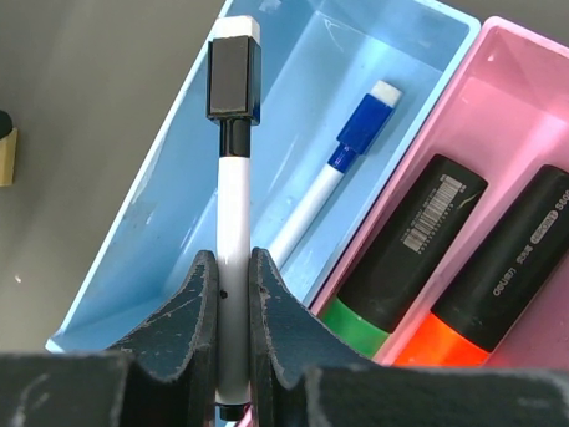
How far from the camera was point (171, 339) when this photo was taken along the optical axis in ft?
0.267

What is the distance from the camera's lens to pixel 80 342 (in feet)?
0.602

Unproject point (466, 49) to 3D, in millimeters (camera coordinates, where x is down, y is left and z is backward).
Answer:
(-45, -50, -136)

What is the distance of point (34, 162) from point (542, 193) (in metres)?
0.247

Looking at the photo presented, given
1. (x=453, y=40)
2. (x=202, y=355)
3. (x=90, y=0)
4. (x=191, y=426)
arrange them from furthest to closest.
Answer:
(x=90, y=0) > (x=453, y=40) > (x=202, y=355) > (x=191, y=426)

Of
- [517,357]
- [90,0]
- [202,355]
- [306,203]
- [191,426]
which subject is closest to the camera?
[191,426]

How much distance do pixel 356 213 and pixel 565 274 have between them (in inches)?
3.20

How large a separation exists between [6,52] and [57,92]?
1.63 inches

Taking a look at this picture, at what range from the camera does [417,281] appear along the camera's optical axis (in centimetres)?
20.2

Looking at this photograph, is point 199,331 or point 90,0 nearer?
point 199,331

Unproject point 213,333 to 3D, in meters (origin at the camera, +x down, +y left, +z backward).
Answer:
(0.021, 0.012, -0.085)

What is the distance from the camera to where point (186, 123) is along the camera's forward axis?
172 mm

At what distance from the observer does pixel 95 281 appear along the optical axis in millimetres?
179

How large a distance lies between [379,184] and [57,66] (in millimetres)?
196

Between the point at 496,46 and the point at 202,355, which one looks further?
the point at 496,46

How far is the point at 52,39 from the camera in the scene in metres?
0.250

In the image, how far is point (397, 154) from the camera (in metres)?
0.143

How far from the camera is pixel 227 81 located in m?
0.129

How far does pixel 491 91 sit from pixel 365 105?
51 mm

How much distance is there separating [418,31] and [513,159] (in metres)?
0.070

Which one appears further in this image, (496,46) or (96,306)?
(96,306)

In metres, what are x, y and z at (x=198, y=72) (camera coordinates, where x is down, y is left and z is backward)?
(-0.048, 0.029, -0.162)

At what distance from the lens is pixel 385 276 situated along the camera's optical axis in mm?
203
